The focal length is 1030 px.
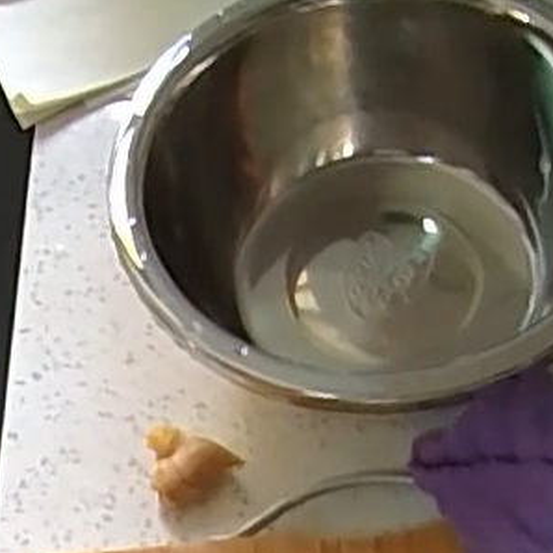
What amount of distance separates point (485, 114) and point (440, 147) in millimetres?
33

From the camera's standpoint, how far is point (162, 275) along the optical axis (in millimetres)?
399

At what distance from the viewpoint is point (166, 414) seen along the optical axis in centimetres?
47.6

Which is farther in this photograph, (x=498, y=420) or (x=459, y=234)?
(x=459, y=234)

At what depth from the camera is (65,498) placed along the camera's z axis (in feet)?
1.51

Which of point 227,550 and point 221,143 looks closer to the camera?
point 227,550

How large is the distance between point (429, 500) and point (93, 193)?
0.24 m

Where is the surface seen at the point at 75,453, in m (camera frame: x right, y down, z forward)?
(-0.091, 0.080, 0.470)

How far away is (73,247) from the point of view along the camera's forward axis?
0.54 meters

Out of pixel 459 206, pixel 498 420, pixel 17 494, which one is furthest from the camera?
pixel 459 206

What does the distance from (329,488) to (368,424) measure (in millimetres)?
35

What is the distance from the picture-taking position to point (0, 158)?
777mm

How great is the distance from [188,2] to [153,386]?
26.5cm

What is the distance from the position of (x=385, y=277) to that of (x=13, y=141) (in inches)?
14.48

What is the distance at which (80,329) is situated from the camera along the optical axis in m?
0.51

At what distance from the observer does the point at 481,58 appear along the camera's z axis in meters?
0.49

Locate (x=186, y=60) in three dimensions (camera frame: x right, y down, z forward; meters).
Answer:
(-0.040, -0.096, 0.462)

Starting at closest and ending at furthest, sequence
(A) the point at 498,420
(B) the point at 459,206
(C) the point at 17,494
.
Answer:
(A) the point at 498,420
(C) the point at 17,494
(B) the point at 459,206

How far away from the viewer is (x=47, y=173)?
22.12 inches

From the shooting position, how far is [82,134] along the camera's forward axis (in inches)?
22.64

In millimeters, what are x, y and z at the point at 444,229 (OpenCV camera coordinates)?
(85, -24, 517)

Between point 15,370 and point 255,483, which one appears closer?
point 255,483

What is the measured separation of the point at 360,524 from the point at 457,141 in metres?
0.21
